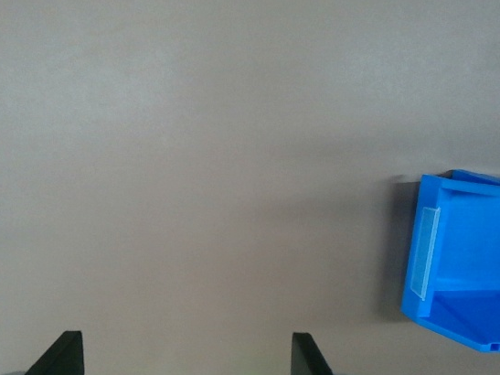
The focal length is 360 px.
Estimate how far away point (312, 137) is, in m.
0.569
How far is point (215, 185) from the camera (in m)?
0.599
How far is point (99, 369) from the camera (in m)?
0.719
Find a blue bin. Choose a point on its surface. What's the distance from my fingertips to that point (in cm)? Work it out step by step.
Where the fingertips would meet: pixel (188, 355), depth ~ 16.4 cm
Blue bin: pixel (452, 283), depth ~ 62.8 cm
Forward = object depth - fingertip depth = 62.8 - 16.4 = 46.4 cm
Right of the fingertips ~ 44.3 cm
Down from the fingertips ~ 4.9 cm
Distance = sqrt(forward**2 + right**2 + down**2) = sqrt(46.4**2 + 44.3**2 + 4.9**2) = 64.3 cm
